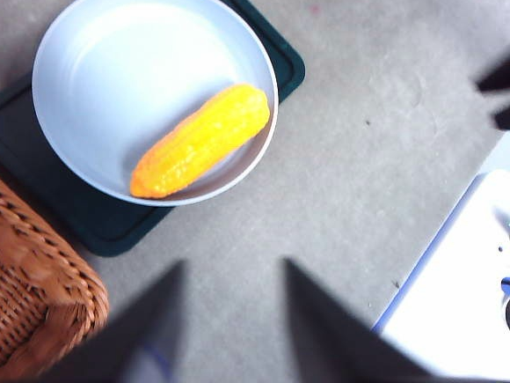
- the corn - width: 4.5 centimetres
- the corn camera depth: 31.7 centimetres
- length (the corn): 13.7 centimetres
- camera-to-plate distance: 35.7 centimetres
